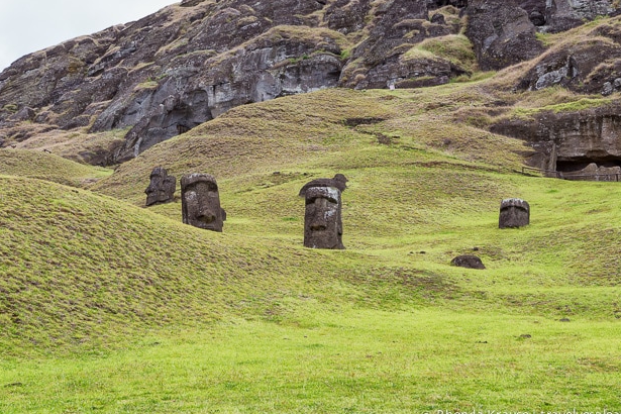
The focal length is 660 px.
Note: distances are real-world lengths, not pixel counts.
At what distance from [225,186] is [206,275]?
32.8 meters

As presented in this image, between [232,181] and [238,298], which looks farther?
[232,181]

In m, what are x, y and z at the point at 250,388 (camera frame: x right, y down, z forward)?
(-1.20, 3.67, 13.45)

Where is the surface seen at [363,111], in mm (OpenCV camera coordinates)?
(6331, -11504, 79544)

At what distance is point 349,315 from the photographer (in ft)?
79.6

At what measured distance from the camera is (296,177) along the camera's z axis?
188 feet

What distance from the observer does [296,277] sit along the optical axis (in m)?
28.3

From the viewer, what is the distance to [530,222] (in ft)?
136

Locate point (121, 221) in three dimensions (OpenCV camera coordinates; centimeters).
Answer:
(-793, 61, 2791)

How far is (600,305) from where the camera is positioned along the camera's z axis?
23296mm

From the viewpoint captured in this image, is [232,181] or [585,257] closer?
[585,257]

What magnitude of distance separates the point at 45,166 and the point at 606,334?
2825 inches

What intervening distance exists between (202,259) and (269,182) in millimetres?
29688

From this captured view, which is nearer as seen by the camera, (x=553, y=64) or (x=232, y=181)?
(x=232, y=181)

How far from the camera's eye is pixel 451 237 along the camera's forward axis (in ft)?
130

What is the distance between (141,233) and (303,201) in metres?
22.6

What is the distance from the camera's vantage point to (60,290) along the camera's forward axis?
20677 millimetres

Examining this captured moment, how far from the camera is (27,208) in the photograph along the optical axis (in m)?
25.6

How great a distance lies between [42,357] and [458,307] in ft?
50.2

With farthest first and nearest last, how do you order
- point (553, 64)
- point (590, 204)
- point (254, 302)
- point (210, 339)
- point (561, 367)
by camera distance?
point (553, 64) → point (590, 204) → point (254, 302) → point (210, 339) → point (561, 367)

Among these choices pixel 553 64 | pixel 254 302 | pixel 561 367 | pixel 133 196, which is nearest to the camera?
pixel 561 367

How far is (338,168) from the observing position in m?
60.0

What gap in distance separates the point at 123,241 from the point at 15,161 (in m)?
57.8
